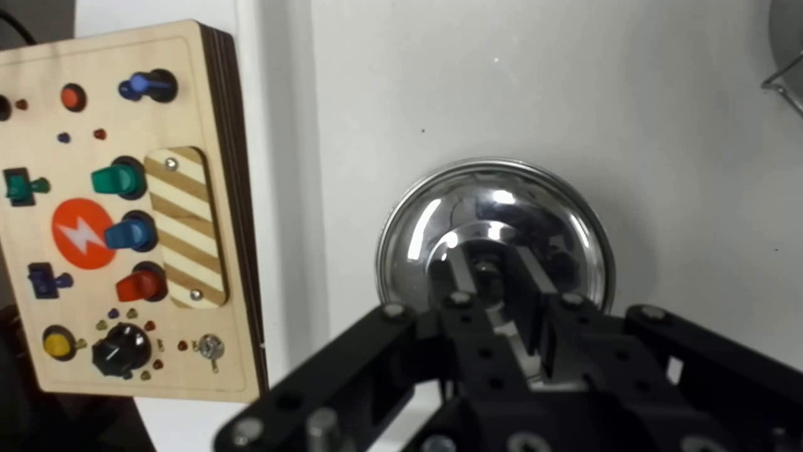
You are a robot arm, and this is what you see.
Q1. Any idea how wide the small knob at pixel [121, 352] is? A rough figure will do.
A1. 0.03 metres

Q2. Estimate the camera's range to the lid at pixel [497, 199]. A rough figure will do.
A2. 0.18 metres

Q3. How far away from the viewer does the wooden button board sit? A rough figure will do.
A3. 0.24 metres

